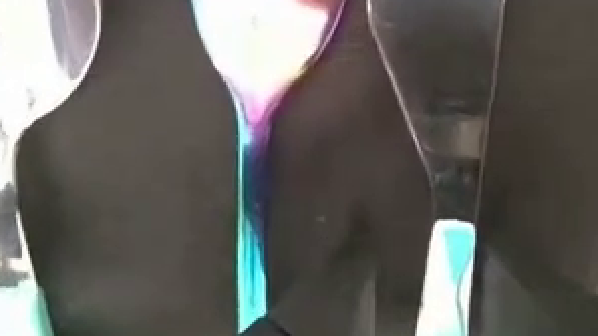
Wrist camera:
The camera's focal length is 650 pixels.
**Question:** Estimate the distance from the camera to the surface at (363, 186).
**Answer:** 4.2in.

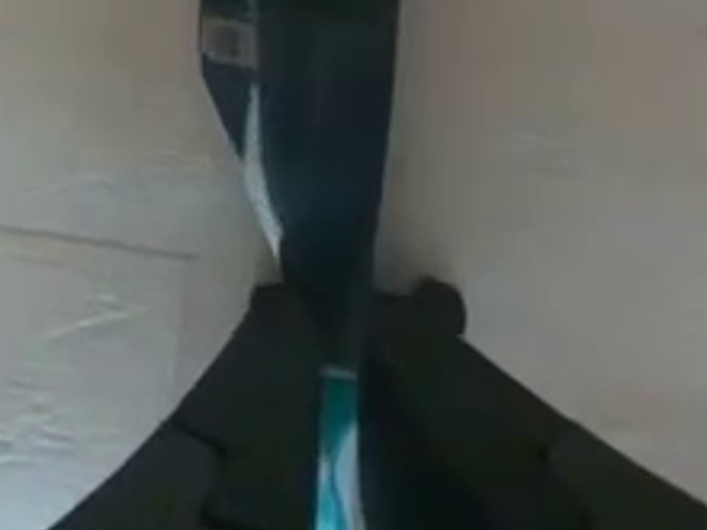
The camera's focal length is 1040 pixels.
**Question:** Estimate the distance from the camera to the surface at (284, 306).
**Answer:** 3.9in.

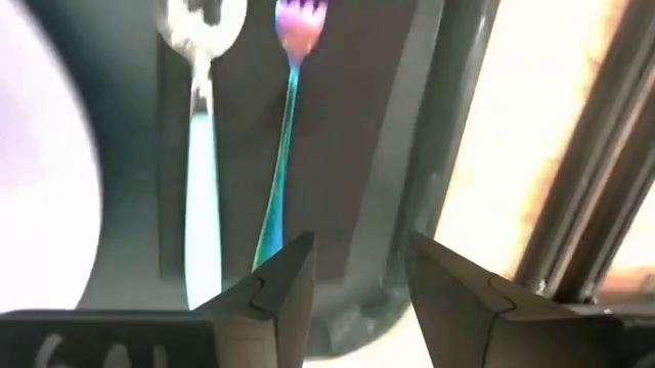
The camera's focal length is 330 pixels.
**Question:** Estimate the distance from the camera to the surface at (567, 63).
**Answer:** 8.5in.

